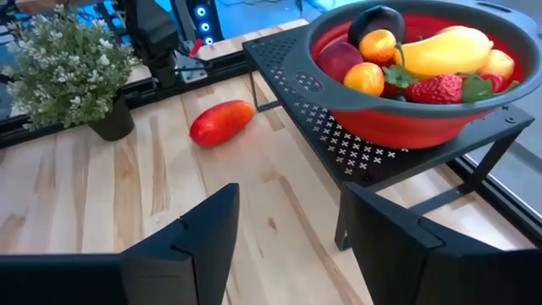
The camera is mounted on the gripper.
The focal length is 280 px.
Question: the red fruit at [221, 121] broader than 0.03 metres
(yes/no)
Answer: Yes

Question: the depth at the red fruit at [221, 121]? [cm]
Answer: ~46 centimetres

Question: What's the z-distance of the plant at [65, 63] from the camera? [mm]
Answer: ~376 millimetres

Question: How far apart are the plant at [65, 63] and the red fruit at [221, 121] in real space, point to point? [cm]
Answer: ~23 centimetres

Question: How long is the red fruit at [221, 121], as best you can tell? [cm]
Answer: ~12 centimetres

